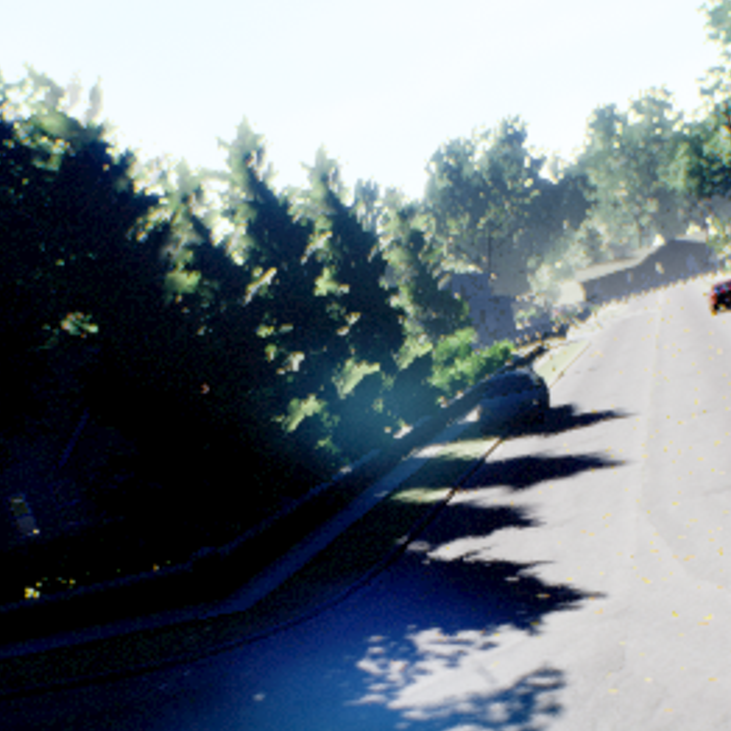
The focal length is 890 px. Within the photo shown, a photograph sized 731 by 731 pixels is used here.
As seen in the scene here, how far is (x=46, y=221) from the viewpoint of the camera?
19.3 metres

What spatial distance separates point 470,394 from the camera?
39.7m

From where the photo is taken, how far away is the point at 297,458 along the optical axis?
73.9 feet

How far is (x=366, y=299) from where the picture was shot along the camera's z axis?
33371 mm

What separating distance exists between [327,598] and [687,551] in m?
5.68

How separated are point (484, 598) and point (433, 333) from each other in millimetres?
66409

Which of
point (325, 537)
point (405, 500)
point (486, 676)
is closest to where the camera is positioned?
point (486, 676)

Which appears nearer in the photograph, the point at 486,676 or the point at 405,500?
the point at 486,676

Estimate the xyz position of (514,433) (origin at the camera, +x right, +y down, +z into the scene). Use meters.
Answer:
(4.67, 2.29, 27.65)

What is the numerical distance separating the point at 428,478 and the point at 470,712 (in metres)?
14.9

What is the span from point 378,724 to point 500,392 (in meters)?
20.9

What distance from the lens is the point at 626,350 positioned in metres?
46.1

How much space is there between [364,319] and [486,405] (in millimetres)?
6748

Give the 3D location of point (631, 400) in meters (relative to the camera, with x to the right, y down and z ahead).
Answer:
(8.12, 1.23, 27.14)

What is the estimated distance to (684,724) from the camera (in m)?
6.91

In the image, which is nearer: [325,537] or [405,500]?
[325,537]

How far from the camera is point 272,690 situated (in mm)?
10642

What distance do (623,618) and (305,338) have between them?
19124mm

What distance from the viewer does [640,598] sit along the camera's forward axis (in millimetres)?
10099

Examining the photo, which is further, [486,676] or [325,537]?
[325,537]

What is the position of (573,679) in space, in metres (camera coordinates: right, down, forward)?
(2.08, 3.14, 8.41)

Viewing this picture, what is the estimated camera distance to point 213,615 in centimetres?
1518

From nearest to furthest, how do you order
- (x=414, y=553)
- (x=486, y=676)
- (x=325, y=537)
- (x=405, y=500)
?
(x=486, y=676)
(x=414, y=553)
(x=325, y=537)
(x=405, y=500)
